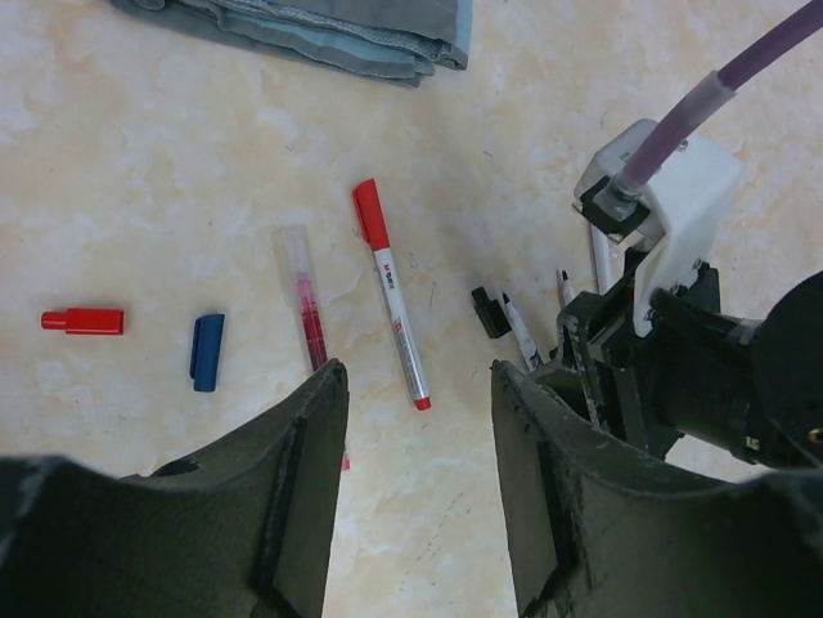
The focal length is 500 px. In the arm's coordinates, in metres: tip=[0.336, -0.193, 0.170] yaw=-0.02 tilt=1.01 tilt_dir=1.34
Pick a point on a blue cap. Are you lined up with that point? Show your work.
Blue cap: at (207, 337)
Spot straight below the gripper: (341, 369)
Error right in the image ≈ -0.073 m
Error up in the image ≈ 0.018 m
Image right, in the arm's axes = (cos(yaw), sin(yaw)) = (cos(-0.02), sin(-0.02)) = (1.000, -0.020)
Image up, in the arm's axes = (-sin(yaw), cos(yaw)) = (0.020, 1.000)
Move = error right × image right + error up × image up = -0.073 × (1.000, -0.020) + 0.018 × (0.020, 1.000) = (-0.073, 0.019) m
Goal = tip + move = (0.336, -0.193) + (-0.073, 0.019) = (0.263, -0.174) m
Length of the move = √((-0.073)² + 0.019²) = 0.075 m
Lined up (within 0.02 m)? 0.075 ≥ 0.02, so no
